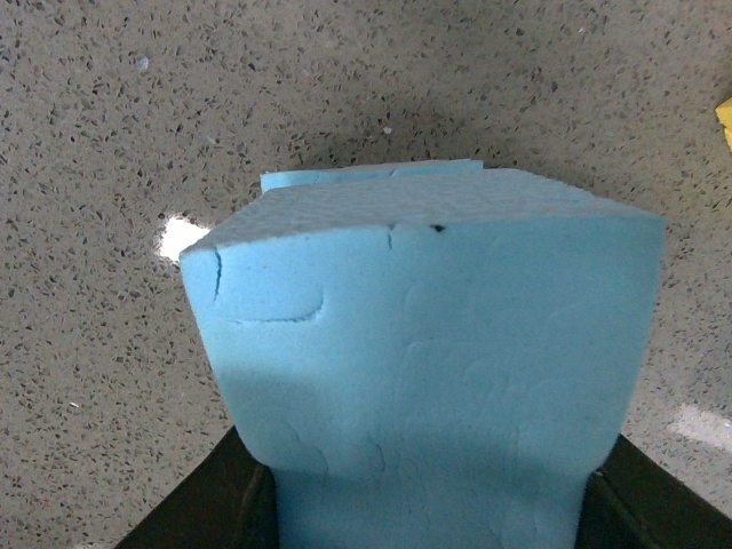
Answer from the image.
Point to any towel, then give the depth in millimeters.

The camera can't see the towel from here.

